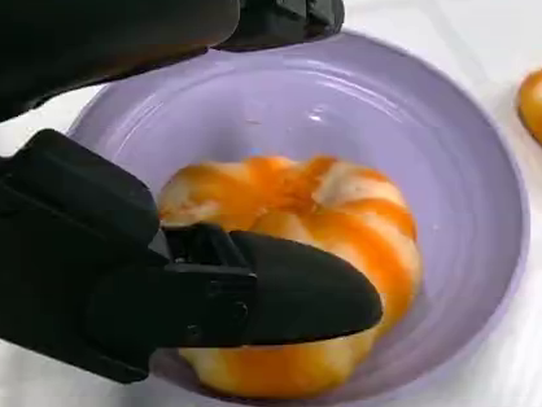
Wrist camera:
Input: How far apart are point x=528, y=342 and point x=275, y=373 in real space, point to point? No need to be exact. Say it as you would aloud.
Output: eleven centimetres
Input: Next: point x=525, y=79 or point x=528, y=342, which is closer to the camera?
Output: point x=528, y=342
Input: Where along the depth axis is point x=345, y=300, counting from the camera? No need to be exact. Say it as you would aloud.
Output: twelve centimetres
Input: distance from camera to point x=361, y=46? No need to be exact. Say it as you would aloud.
Output: twenty-six centimetres
Input: In this picture, how far from the camera is point x=275, y=373? No need to be exact. Say it as you would aloud.
Output: sixteen centimetres
